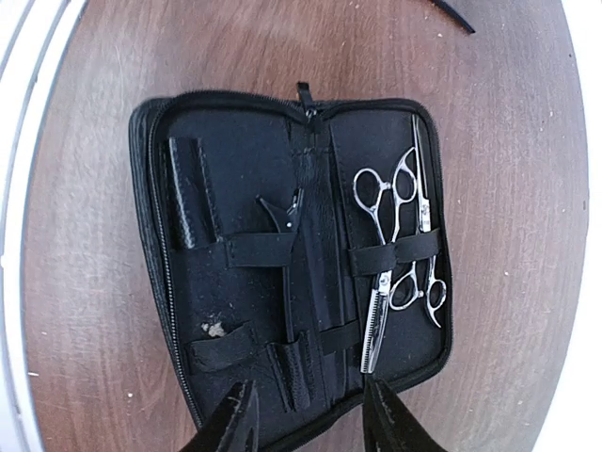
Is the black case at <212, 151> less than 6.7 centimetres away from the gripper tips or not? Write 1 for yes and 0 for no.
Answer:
0
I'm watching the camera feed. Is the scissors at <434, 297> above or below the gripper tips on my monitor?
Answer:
above
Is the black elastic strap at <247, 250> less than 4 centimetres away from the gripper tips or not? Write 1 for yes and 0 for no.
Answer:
0
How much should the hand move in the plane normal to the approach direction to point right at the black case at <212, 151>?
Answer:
left: 5.0 centimetres, then up: 5.8 centimetres
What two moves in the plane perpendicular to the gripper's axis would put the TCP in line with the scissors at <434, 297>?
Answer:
right: 9.8 centimetres, then down: 5.8 centimetres
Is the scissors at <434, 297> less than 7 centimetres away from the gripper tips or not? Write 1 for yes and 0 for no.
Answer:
0
